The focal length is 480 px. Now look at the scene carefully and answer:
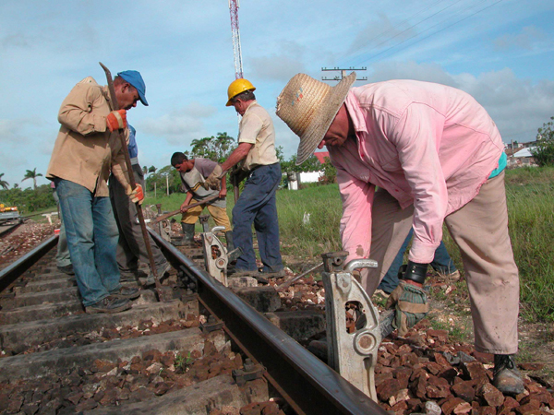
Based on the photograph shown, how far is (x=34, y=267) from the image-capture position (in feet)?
20.7

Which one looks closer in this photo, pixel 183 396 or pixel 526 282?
pixel 183 396

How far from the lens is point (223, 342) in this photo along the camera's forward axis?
2.86 meters

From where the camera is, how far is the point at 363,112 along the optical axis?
7.40 feet

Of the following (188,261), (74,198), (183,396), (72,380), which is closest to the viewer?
(183,396)

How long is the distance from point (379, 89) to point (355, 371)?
1244mm

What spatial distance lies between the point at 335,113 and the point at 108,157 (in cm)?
243

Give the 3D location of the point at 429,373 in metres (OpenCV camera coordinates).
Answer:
(0.75, 0.82, 2.34)

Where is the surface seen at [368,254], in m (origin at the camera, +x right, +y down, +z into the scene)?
(0.53, 0.27, 2.74)

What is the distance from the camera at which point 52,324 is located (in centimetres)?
324

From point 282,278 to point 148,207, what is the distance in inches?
485

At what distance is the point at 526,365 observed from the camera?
2.47 metres

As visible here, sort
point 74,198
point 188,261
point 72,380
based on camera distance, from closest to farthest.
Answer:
point 72,380 → point 74,198 → point 188,261

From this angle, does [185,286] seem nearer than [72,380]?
No

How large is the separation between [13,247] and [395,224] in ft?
35.4

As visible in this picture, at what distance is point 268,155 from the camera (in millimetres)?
5172

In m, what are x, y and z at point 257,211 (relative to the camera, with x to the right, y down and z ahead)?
(-0.21, 0.04, 5.14)

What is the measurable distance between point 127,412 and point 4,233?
16148 millimetres

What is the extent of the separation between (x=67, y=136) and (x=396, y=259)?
9.76ft

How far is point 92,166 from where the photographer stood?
3.80 m

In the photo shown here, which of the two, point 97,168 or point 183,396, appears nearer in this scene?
point 183,396

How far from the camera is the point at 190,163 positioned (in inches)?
306

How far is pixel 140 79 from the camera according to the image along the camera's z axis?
407cm
